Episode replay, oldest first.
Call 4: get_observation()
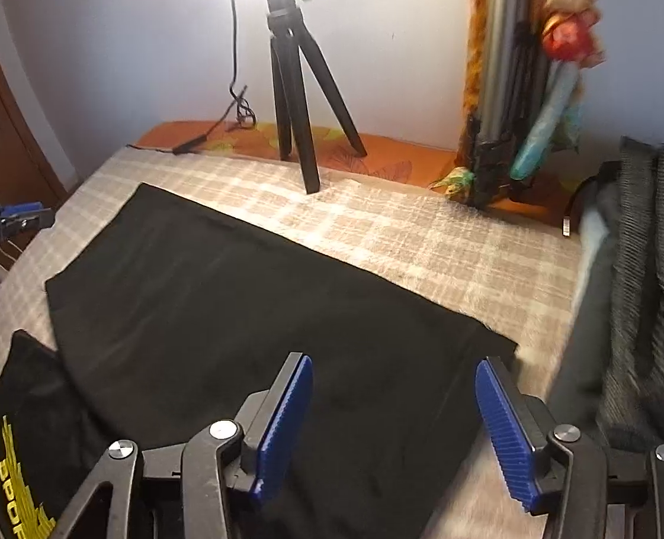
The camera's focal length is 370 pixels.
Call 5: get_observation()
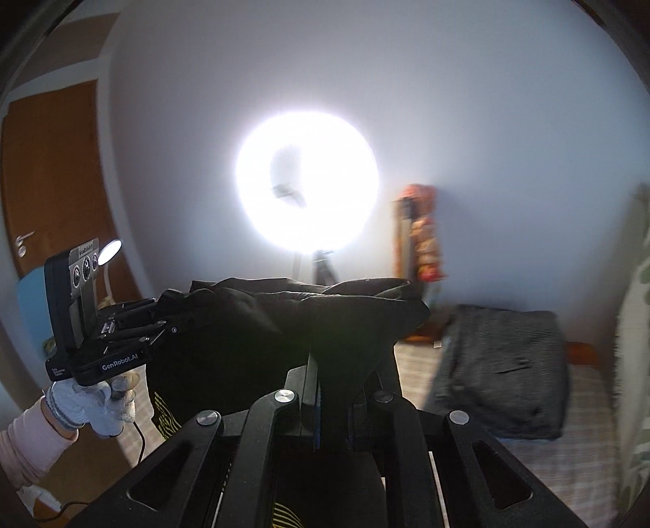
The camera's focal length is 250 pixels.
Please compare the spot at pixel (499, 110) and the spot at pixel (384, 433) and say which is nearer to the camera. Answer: The spot at pixel (384, 433).
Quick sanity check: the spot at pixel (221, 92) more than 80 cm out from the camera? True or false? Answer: False.
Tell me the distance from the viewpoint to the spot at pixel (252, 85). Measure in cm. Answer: Around 39.4 cm.
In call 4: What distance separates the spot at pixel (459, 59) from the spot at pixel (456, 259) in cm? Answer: Around 19.2 cm.
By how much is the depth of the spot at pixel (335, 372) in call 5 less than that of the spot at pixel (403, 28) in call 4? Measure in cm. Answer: 19.6 cm.
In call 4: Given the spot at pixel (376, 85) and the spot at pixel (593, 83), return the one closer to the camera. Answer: The spot at pixel (593, 83).
